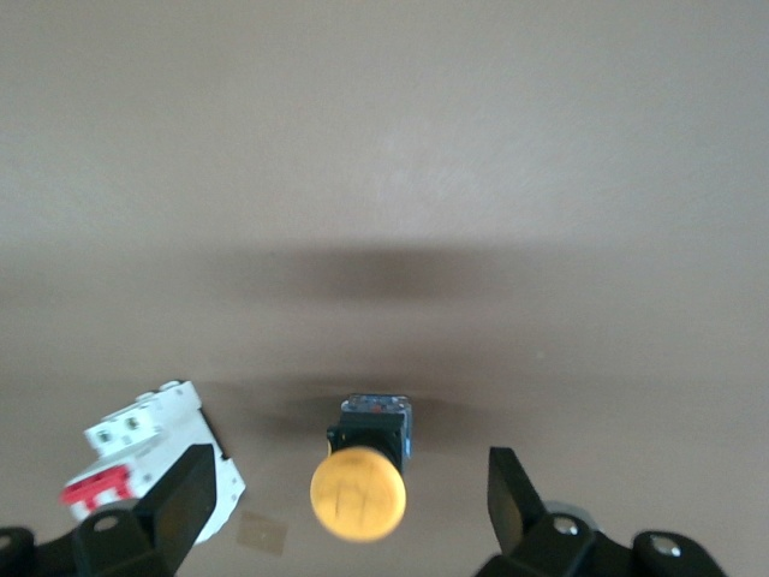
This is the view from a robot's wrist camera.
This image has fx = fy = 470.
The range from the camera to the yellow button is 183 mm.
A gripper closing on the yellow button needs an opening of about 38 mm.
